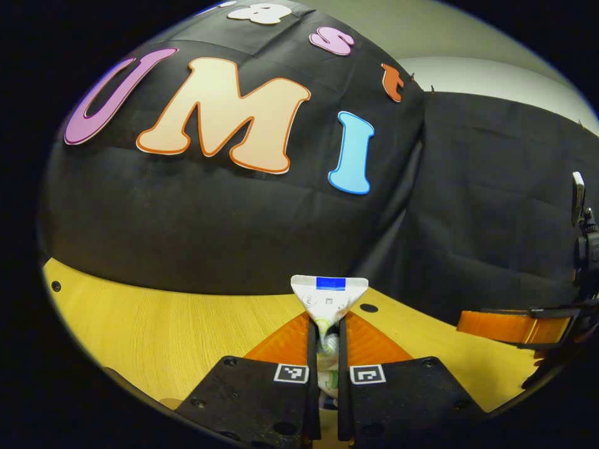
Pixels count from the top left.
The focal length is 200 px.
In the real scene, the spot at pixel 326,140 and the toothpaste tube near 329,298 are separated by 0.594 metres, point to point.
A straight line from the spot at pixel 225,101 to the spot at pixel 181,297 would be 0.636 metres long.
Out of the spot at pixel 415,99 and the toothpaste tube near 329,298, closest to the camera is the toothpaste tube near 329,298.
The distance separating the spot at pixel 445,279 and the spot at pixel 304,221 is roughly 0.681 metres.
